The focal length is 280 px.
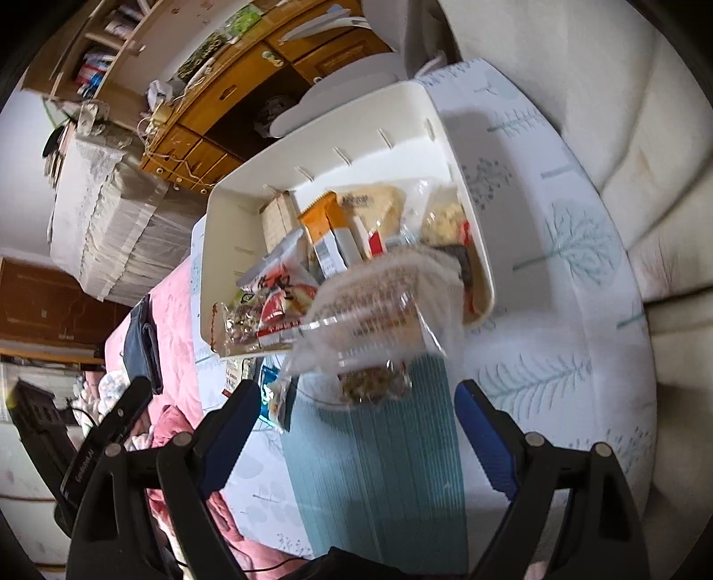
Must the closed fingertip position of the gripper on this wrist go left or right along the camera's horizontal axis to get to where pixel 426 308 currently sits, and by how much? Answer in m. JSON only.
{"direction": "right", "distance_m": 0.032}

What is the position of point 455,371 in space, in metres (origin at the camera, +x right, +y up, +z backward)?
(0.088, -0.058, -0.230)

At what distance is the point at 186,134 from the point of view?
0.79 metres

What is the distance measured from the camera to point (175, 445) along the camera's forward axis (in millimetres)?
62

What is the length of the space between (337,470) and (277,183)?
369mm

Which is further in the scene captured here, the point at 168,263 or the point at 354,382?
the point at 168,263

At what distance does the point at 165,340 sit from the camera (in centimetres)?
76.5

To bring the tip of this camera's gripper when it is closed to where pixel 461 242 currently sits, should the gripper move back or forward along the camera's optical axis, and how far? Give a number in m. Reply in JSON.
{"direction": "forward", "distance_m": 0.075}

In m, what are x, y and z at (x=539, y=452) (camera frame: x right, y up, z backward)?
(0.055, -0.044, -0.060)

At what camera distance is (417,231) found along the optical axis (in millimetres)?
211

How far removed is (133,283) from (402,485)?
2085 mm

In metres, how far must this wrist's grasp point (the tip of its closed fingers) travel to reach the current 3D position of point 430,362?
0.13

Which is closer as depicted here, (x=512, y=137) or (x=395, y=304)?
(x=395, y=304)

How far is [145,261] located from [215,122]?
103.9 cm

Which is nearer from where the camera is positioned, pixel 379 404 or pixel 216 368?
pixel 379 404

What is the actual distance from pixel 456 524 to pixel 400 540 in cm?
7.0

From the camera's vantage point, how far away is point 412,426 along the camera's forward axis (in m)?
0.24

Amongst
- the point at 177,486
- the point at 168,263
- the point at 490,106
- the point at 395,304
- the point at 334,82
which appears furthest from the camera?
the point at 168,263

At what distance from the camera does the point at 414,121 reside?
0.799ft

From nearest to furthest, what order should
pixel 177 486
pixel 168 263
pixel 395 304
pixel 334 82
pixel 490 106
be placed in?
pixel 177 486 → pixel 395 304 → pixel 490 106 → pixel 334 82 → pixel 168 263

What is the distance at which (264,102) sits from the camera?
3.732 feet

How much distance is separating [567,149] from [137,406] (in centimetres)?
45.8

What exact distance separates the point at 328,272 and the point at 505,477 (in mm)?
210

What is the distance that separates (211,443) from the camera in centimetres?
6.7

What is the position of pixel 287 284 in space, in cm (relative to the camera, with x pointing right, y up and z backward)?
(-6.4, 2.0, -24.5)

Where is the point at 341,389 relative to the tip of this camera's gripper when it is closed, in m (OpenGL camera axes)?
(-0.018, -0.052, -0.154)

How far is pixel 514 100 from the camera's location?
0.709 feet
